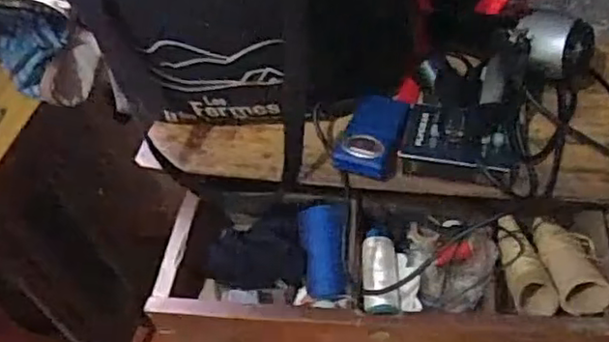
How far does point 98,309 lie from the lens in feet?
4.446

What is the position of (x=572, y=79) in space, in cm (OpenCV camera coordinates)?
(34.7, -11.8, 80.5)

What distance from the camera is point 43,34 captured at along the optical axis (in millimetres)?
1058

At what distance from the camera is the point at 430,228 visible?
845mm

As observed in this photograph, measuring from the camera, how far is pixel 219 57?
0.704 m

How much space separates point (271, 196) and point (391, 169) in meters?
0.181

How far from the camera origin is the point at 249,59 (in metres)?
0.706

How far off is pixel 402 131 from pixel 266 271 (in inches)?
9.85

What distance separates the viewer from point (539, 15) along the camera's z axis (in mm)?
765

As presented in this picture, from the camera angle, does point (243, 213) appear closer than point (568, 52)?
No

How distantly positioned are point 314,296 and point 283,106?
23.8cm

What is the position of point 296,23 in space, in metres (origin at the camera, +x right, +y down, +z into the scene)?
(-0.008, -0.155, 0.680)

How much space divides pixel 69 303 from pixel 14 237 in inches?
7.51

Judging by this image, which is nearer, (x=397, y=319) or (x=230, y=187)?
(x=397, y=319)

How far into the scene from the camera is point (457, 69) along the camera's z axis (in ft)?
2.804

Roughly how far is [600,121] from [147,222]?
2.961ft

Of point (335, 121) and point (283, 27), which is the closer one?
point (283, 27)

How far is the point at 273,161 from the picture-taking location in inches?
31.40

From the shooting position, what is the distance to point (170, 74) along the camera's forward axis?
741 millimetres

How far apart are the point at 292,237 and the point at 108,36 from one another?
0.324m

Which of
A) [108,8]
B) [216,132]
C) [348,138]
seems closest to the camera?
[108,8]

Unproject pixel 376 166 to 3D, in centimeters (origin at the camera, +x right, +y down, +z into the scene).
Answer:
(8.2, -0.5, 73.0)

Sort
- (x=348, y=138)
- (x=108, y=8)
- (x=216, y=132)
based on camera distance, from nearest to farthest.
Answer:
(x=108, y=8), (x=348, y=138), (x=216, y=132)
